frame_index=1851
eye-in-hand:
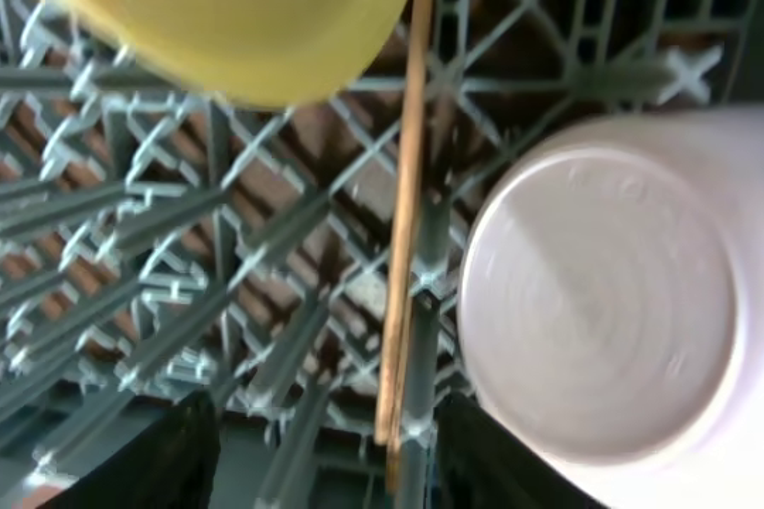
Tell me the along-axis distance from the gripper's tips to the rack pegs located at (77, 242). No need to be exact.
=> 152mm
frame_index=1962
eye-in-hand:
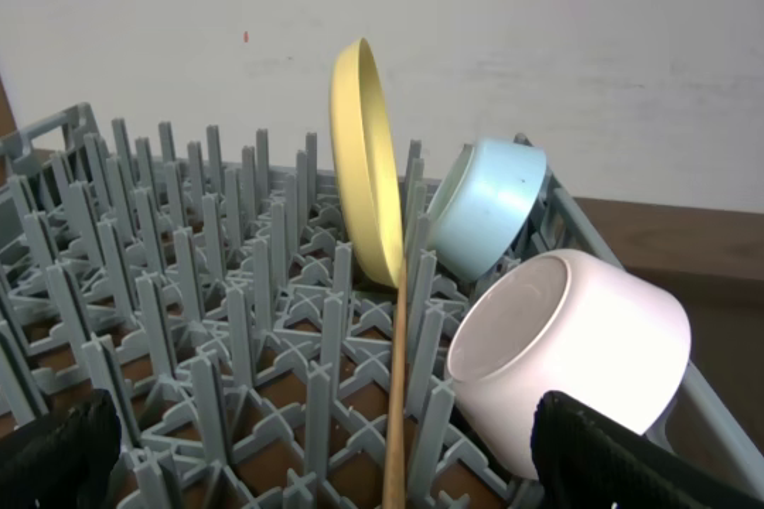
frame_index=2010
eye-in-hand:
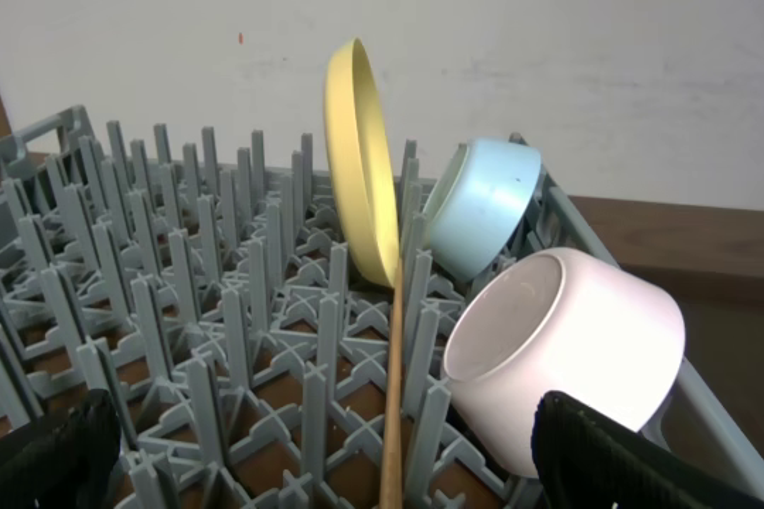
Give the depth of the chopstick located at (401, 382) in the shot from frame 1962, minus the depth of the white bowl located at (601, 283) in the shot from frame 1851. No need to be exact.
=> 142mm
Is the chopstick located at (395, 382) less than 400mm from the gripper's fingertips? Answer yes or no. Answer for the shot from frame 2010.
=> yes
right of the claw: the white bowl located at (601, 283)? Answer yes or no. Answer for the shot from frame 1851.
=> yes
